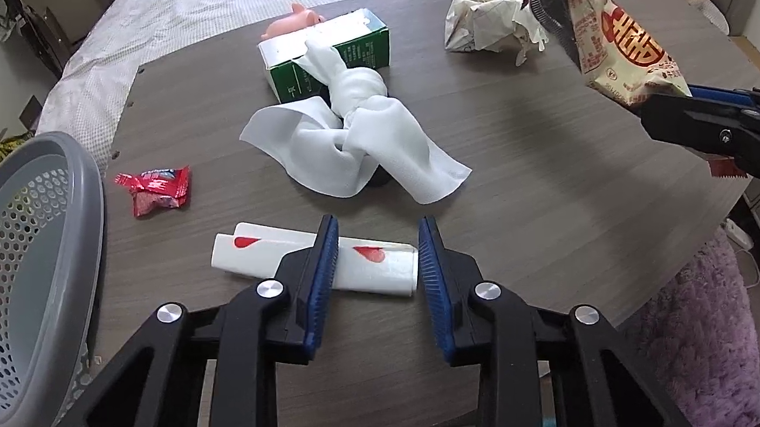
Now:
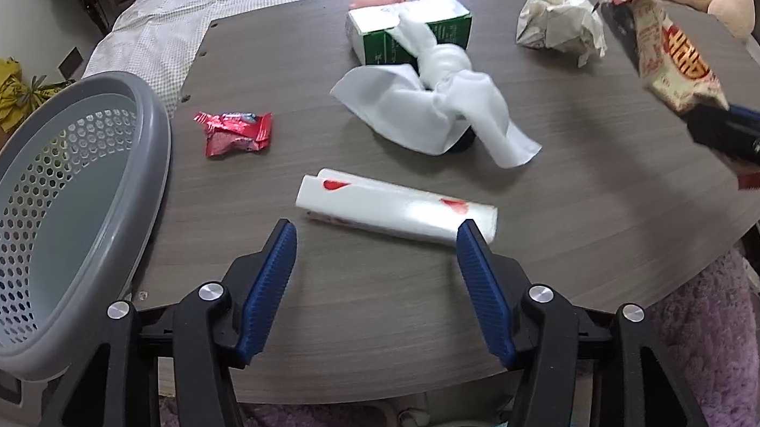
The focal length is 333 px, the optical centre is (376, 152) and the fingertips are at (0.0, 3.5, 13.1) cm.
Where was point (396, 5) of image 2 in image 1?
[308, 28]
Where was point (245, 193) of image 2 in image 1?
[171, 252]
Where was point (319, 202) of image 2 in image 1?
[232, 262]
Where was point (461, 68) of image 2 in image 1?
[371, 94]
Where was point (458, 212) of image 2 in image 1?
[373, 260]
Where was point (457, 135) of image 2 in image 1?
[368, 173]
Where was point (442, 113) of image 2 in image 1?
[346, 152]
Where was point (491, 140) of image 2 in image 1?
[404, 176]
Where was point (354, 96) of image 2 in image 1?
[265, 139]
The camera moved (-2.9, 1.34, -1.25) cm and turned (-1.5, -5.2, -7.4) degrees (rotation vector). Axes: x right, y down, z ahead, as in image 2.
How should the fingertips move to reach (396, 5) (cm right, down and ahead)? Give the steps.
In image 1: (308, 28)
Lens distortion: too large to triangulate
Depth by eye ≈ 21.9 cm
Right of the camera ≈ 1.4 cm
Down from the camera ≈ -10.4 cm
From the fingertips = (right, down, depth) - fingertips = (1.4, -10.4, 21.9) - (0.0, 3.5, 13.1) = (1.4, -13.9, 8.8) cm
Between the fingers? no
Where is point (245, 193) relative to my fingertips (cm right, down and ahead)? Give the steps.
In image 1: (171, 252)
Lens distortion: too large to triangulate
Depth by eye ≈ 16.6 cm
Right of the camera ≈ -6.9 cm
Down from the camera ≈ 2.2 cm
From the fingertips = (right, down, depth) - fingertips = (-6.9, 2.2, 16.6) - (0.0, 3.5, 13.1) = (-6.9, -1.3, 3.5) cm
Between the fingers? no
